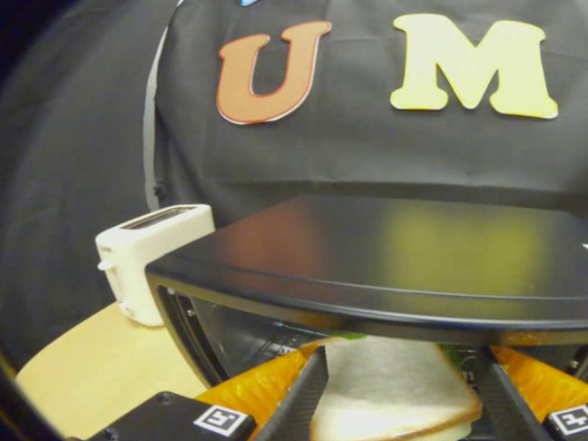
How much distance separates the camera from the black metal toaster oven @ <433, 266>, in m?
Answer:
The black metal toaster oven @ <433, 266> sits about 0.129m away.
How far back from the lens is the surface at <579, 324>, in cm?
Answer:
Roughly 6.2cm from the viewpoint.
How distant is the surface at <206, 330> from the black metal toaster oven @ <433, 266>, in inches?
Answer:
It comes to 6.4in.
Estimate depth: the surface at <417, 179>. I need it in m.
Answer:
About 0.504m.
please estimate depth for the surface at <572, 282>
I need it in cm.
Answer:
About 8.7cm from the camera.
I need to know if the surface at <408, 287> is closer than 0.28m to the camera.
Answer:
yep
